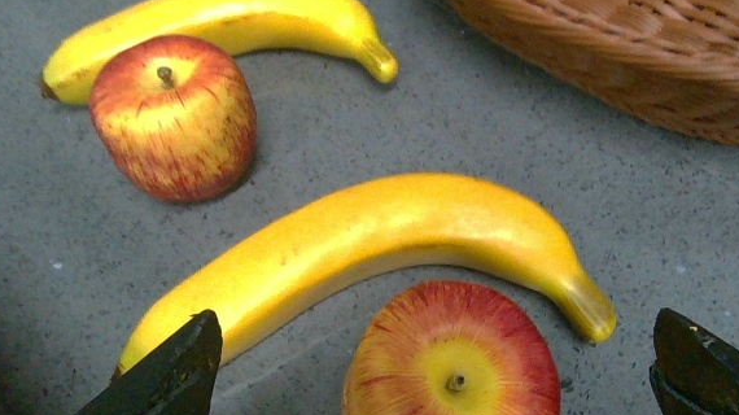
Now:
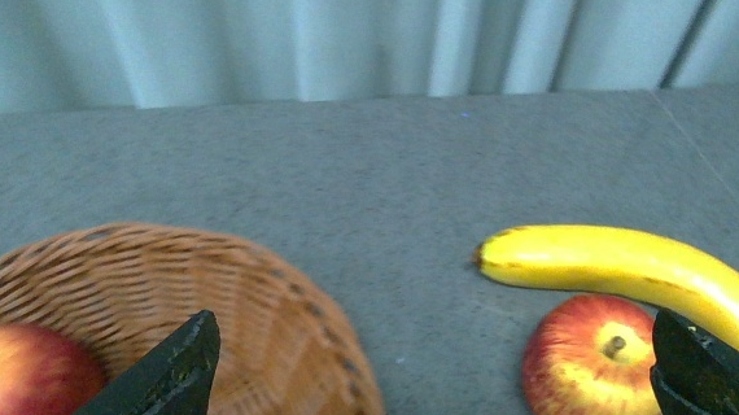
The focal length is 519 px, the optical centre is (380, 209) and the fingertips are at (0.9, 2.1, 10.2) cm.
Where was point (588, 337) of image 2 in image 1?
[126, 81]
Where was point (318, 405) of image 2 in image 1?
out of view
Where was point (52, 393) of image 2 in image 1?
out of view
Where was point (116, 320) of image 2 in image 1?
out of view
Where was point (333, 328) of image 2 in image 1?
out of view
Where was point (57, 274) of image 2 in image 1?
out of view
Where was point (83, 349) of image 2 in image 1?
out of view
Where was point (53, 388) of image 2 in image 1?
out of view
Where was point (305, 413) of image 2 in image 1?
out of view
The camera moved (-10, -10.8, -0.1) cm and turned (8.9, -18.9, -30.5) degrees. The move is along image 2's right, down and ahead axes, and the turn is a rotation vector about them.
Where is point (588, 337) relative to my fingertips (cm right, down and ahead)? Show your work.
In image 1: (126, 81)
Lens distortion: small
Corrected for the turn = (126, 81) rotated by (-8.9, 18.9, 30.5) degrees = (380, 111)
Disparity in y = 111 − 337 = -226 px
Pixels from centre = 111 − 209 = -98 px
Depth = (focal length × move down − pixels from centre × move ahead) ÷ disparity = (519 × (-10.8) − (-98) × (-0.1)) ÷ (-226) = (-5605.2 − 9.8) ÷ (-226) = -5615 ÷ (-226) = 24.8 cm
Right of the camera = (x − centre x) × depth ÷ focal length = (588 − 380) × 24.8 ÷ 519 = 9.9 cm
Down from the camera = (y − centre y) × depth ÷ focal length = (337 − 209) × 24.8 ÷ 519 = 6.1 cm
From the fingertips = (right, down, depth) − fingertips = (9.9, 6.1, 24.8) − (0.9, 2.1, 10.2) = (9.0, 4.0, 14.6) cm
If I closed now, would that point be between the fingertips? no
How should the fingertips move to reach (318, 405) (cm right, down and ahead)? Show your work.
In image 1: out of view, so can't triangulate
Estimated depth ≈ 23.1 cm
Right of the camera = (x − centre x) × depth ÷ focal length = (318 − 380) × 23.1 ÷ 519 = -2.8 cm
Down from the camera = (y − centre y) × depth ÷ focal length = (405 − 209) × 23.1 ÷ 519 = 8.7 cm
From the fingertips = (right, down, depth) − fingertips = (-2.8, 8.7, 23.1) − (0.9, 2.1, 10.2) = (-3.7, 6.6, 12.9) cm
If I closed now, would that point be between the fingertips? no
